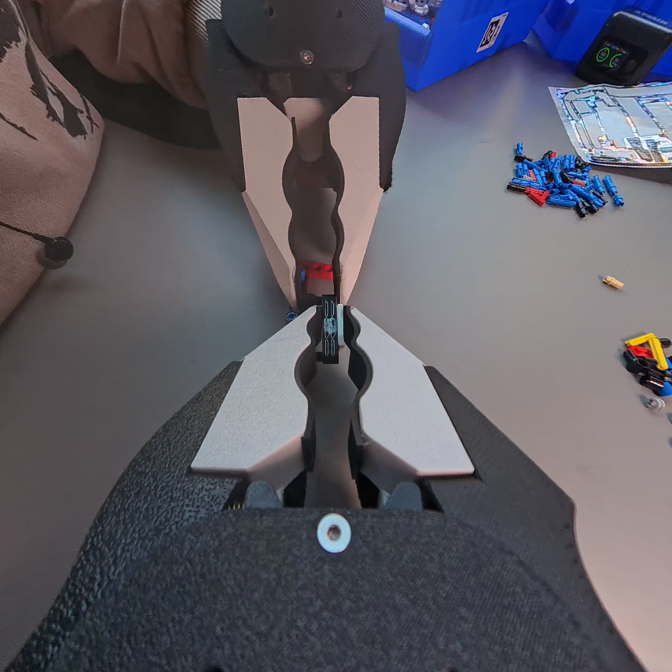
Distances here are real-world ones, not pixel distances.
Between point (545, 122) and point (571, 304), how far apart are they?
0.831ft

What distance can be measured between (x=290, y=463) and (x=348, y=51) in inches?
6.76

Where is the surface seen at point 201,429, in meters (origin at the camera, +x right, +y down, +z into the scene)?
(-0.035, 0.024, 0.072)

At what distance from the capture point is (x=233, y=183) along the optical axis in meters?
0.228

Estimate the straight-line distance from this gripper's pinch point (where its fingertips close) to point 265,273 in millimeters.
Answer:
69

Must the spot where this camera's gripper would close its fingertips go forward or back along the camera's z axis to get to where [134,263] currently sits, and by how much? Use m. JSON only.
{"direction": "forward", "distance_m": 0.033}

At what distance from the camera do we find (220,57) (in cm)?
12.7

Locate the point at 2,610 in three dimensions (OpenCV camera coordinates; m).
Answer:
(-0.131, 0.108, 0.111)

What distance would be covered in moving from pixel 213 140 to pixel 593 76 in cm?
48.6

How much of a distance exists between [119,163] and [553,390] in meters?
0.355

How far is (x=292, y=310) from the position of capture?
16.8cm

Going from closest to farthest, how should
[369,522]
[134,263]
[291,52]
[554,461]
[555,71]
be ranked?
[369,522] → [291,52] → [554,461] → [134,263] → [555,71]

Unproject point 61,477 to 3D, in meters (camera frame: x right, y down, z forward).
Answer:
(-0.128, 0.066, 0.131)

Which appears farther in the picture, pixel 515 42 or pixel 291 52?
pixel 515 42

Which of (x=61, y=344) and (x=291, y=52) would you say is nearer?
(x=291, y=52)

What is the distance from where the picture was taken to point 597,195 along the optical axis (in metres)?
0.261

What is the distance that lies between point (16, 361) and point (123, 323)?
0.172ft

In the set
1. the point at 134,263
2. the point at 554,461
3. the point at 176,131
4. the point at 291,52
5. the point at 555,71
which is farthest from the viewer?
the point at 555,71

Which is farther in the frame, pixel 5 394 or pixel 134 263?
pixel 134 263

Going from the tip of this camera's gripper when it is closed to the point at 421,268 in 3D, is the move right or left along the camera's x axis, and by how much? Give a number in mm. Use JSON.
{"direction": "right", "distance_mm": 64}

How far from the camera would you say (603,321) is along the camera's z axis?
0.667 feet

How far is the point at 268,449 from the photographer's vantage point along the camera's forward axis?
68 mm

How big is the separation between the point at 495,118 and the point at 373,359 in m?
0.367

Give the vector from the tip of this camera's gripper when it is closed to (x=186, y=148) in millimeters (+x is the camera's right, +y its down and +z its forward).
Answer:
(-128, -146, 88)

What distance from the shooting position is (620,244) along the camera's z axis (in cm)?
24.0

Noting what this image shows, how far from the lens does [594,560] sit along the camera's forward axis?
0.453 ft

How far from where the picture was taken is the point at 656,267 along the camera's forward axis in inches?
9.15
